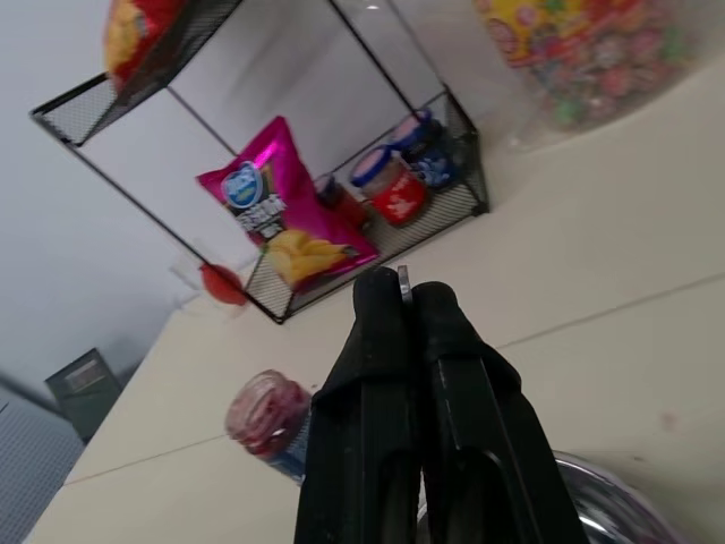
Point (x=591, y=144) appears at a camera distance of thirty-eight centimetres.
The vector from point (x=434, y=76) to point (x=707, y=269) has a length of forty centimetres.
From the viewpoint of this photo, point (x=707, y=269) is twenty-four centimetres away.
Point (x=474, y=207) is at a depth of forty-two centimetres.
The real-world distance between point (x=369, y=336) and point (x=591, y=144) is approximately thirty-nine centimetres.
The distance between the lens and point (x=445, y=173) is forty-eight centimetres.
